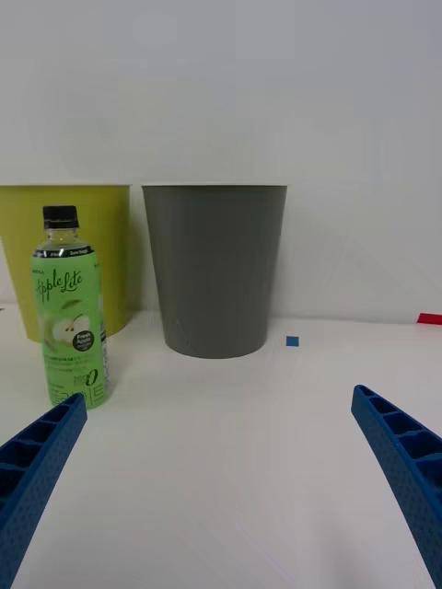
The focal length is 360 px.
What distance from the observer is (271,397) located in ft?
1.332

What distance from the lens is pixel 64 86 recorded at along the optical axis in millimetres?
579

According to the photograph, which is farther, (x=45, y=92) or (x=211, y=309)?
(x=45, y=92)

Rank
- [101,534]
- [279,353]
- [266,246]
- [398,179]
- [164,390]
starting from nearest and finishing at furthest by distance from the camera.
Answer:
[101,534]
[164,390]
[266,246]
[279,353]
[398,179]

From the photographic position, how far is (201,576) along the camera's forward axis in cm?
21.6

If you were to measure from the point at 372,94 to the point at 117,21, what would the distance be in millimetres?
398

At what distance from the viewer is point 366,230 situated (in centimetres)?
59.6

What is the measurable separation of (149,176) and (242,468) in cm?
48.4

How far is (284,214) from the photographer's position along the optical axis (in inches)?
23.76

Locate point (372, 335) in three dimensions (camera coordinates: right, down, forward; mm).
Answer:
(246, 65, 581)

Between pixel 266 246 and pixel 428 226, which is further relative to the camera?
pixel 428 226

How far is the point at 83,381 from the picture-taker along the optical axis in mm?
363

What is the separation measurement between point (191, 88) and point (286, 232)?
271mm

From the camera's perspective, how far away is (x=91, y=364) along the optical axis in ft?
1.195

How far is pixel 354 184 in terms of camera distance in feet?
1.886

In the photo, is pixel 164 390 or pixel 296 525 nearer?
pixel 296 525

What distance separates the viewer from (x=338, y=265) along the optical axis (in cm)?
62.0

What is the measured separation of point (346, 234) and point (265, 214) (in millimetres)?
222

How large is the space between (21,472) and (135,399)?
30.1 centimetres

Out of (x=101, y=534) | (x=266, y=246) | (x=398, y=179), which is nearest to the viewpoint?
(x=101, y=534)

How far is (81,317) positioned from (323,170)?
435 millimetres

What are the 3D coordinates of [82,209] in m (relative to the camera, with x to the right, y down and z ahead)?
(-0.181, -0.114, 0.474)

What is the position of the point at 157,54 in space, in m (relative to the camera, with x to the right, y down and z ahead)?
(-0.095, -0.369, 0.547)
